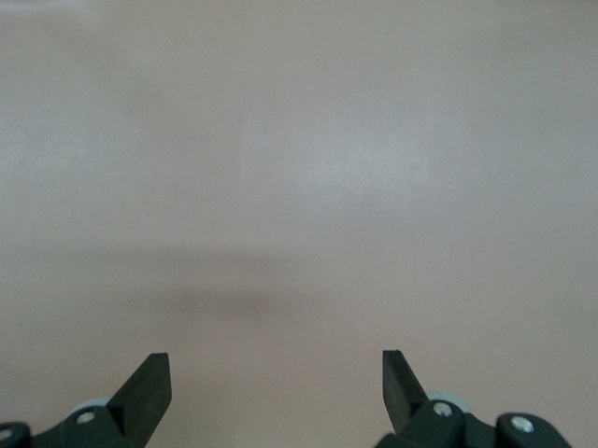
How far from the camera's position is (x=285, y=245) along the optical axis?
25.37 inches

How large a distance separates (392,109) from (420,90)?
5.8 cm

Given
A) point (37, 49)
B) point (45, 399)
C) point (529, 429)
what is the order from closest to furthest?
1. point (529, 429)
2. point (37, 49)
3. point (45, 399)

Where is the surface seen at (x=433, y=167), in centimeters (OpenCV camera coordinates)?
(23.2, -10.2, 63.4)

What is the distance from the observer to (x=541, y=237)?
2.102ft

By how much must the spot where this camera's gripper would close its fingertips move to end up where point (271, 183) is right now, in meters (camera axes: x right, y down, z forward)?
(-0.042, -0.134, 0.473)

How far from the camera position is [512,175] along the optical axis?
2.080ft

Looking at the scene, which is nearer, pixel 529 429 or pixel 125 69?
pixel 529 429

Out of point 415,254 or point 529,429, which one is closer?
point 529,429

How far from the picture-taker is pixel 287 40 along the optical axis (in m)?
0.620

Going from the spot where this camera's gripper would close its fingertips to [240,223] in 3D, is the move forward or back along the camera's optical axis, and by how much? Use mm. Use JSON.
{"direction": "forward", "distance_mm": 478}

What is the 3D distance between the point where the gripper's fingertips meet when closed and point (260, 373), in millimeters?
544

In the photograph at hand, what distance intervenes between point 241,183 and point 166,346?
32.8cm

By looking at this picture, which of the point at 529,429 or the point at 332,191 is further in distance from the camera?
the point at 332,191

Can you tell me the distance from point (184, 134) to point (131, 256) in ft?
0.776

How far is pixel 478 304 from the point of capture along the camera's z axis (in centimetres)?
65.0

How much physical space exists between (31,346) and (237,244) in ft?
1.401

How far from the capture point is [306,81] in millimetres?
624

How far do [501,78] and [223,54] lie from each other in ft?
1.586

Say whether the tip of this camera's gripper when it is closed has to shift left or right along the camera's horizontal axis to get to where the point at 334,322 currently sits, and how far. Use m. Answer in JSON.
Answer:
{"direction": "right", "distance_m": 0.070}

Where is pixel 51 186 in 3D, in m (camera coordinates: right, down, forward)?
(-0.443, -0.070, 0.637)

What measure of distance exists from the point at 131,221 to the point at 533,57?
29.87 inches

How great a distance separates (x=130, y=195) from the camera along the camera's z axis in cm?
63.8

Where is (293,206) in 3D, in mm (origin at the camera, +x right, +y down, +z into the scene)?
(-13, -33, 640)

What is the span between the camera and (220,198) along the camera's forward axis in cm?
63.8

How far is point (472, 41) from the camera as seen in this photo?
2.027ft

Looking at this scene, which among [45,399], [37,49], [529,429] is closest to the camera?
[529,429]
